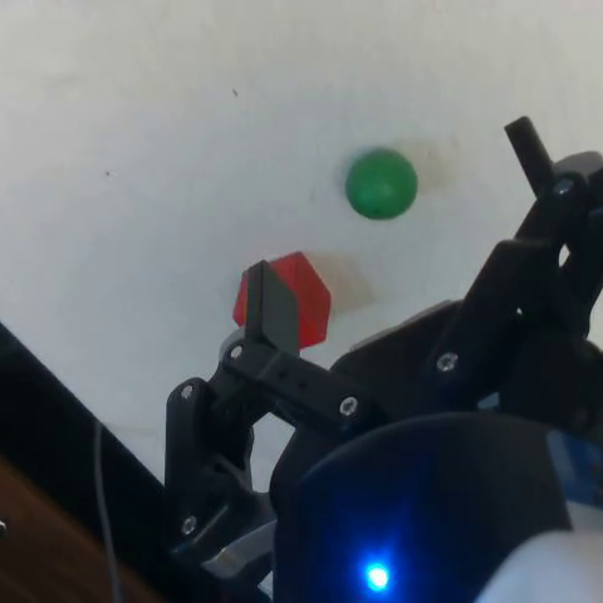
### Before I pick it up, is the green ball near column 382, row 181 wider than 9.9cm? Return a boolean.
false

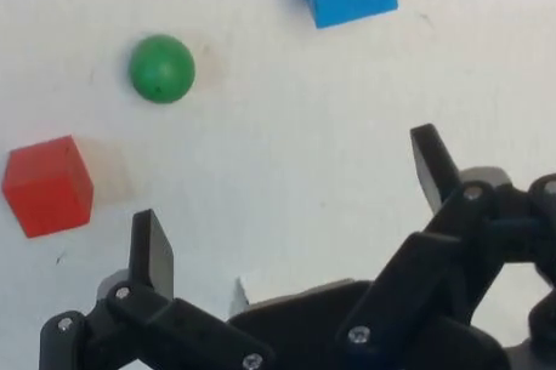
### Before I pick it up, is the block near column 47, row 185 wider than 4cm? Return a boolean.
true

